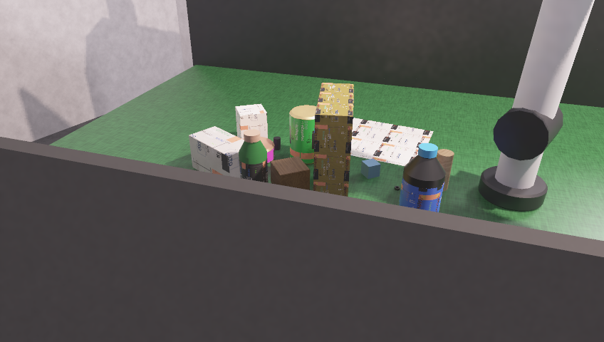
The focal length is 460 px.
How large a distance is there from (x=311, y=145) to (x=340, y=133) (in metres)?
0.24

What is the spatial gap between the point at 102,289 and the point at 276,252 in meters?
0.23

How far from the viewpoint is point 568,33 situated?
692 millimetres

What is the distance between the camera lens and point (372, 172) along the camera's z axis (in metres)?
0.93

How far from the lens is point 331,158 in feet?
2.44

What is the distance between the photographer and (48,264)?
1.663 feet

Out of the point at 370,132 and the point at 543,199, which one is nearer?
the point at 543,199

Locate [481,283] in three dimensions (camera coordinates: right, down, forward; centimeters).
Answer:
(13.6, 8.6, 34.5)

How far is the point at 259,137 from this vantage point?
2.687ft

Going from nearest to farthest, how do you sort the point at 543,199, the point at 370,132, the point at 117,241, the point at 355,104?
the point at 117,241 < the point at 543,199 < the point at 370,132 < the point at 355,104

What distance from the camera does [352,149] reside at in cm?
104.2

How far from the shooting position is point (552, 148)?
105.8 cm

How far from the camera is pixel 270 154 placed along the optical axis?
0.97 metres

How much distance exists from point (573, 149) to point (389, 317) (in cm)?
88.0

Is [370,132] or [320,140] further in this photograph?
[370,132]

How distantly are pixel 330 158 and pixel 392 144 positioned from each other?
36.6 cm

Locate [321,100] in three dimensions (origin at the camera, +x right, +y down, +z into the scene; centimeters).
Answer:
(3.3, -11.7, 75.9)

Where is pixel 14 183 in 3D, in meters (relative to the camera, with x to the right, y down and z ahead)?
(-0.289, 0.013, 0.458)

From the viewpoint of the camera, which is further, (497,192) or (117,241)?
(497,192)

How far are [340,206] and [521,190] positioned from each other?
1.962 ft

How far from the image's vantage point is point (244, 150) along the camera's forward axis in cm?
81.9

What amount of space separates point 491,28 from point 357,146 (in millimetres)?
574

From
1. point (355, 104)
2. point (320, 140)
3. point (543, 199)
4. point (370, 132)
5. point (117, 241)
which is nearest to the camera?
point (117, 241)
